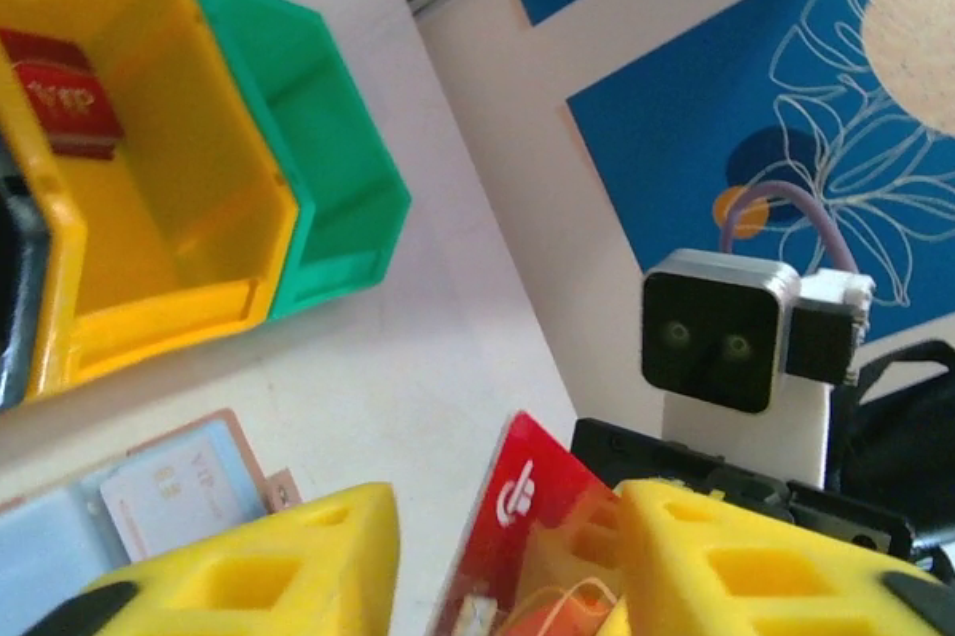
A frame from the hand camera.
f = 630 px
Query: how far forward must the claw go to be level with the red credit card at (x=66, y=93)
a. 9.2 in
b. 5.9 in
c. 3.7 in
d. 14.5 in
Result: a. 9.2 in
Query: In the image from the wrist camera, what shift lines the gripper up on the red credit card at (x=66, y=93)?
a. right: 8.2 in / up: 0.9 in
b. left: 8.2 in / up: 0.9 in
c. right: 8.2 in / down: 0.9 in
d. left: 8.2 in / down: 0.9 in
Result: b. left: 8.2 in / up: 0.9 in
